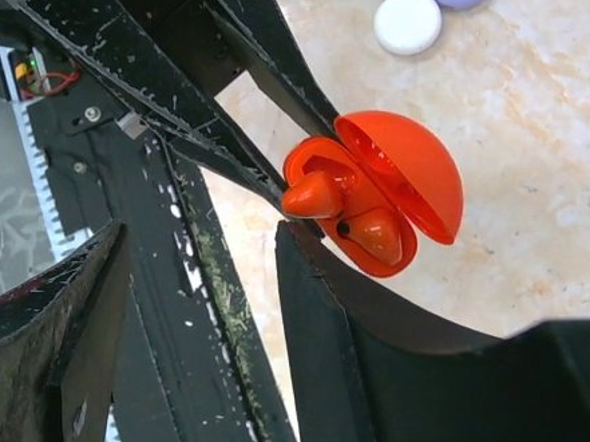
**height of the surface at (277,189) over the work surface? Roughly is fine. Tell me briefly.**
Relative to the work surface, the height of the surface at (277,189) is 26 cm.

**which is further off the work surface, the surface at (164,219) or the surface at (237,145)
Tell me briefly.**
Of the surface at (164,219) and the surface at (237,145), the surface at (237,145) is higher.

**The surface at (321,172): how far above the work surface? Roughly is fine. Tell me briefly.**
Measured up from the work surface, the surface at (321,172) is at 27 cm.

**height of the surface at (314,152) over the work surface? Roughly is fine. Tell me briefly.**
The surface at (314,152) is 27 cm above the work surface.

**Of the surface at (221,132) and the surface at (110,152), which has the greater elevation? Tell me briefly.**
Of the surface at (221,132) and the surface at (110,152), the surface at (221,132) is higher.

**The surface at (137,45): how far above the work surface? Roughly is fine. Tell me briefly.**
The surface at (137,45) is 29 cm above the work surface.

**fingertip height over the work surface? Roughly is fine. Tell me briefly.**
The tool tip's height over the work surface is 28 cm.

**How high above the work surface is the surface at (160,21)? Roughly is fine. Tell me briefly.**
The surface at (160,21) is 26 cm above the work surface.

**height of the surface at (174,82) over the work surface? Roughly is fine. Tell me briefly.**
Measured up from the work surface, the surface at (174,82) is at 28 cm.

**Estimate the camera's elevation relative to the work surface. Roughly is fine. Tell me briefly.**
The lens's height over the work surface is 43 cm.

